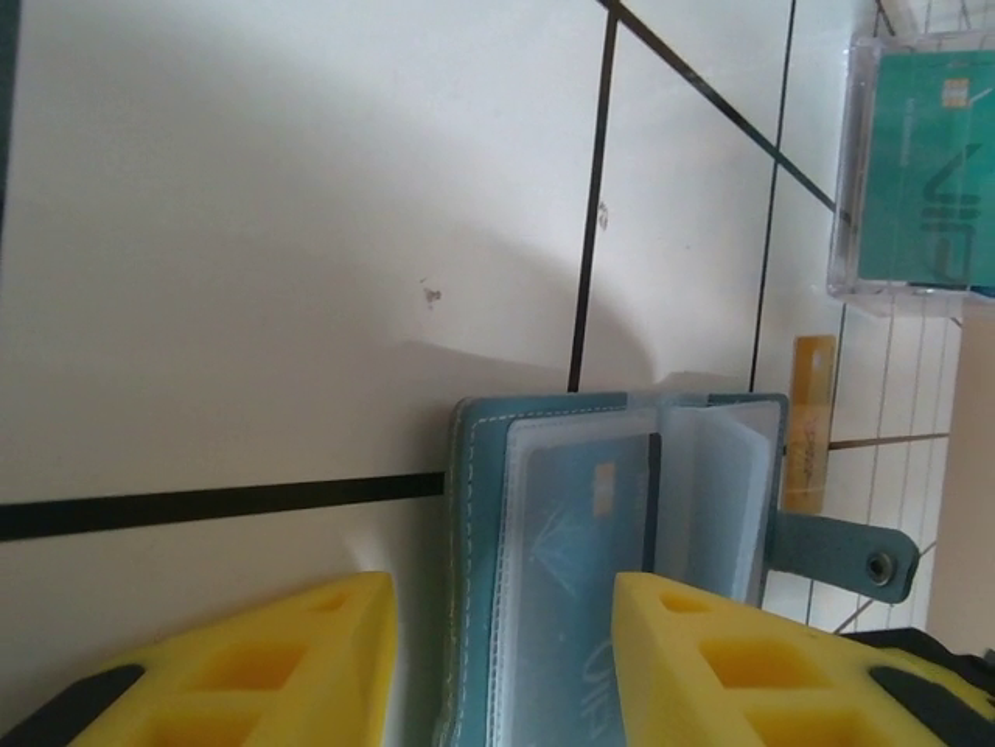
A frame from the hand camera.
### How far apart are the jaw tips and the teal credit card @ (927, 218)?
approximately 248mm

